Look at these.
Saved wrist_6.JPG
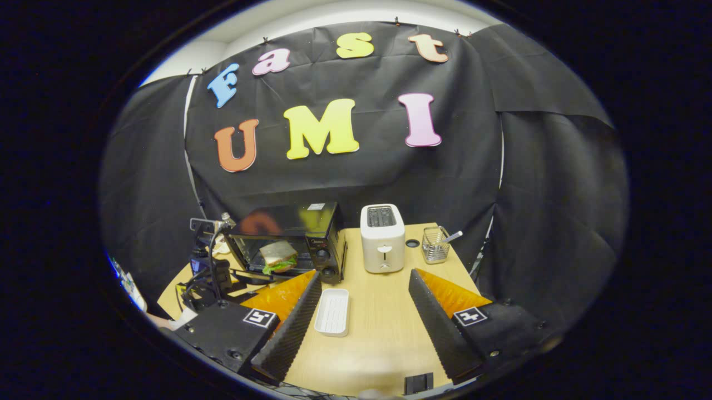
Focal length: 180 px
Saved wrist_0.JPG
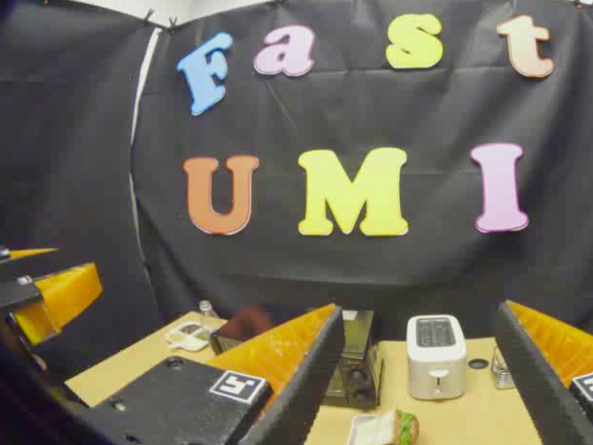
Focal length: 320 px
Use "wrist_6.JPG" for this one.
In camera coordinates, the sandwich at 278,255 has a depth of 20 inches.
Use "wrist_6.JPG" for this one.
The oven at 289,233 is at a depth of 16 inches.
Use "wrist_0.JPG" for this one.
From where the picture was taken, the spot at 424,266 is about 34 inches away.
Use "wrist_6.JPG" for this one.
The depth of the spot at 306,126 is 29 inches.
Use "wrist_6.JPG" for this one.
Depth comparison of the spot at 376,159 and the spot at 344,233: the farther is the spot at 376,159.
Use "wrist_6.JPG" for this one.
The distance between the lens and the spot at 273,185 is 33 inches.
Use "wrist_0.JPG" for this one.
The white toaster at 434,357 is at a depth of 20 inches.
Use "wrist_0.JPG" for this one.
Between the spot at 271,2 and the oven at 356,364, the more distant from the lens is the spot at 271,2.
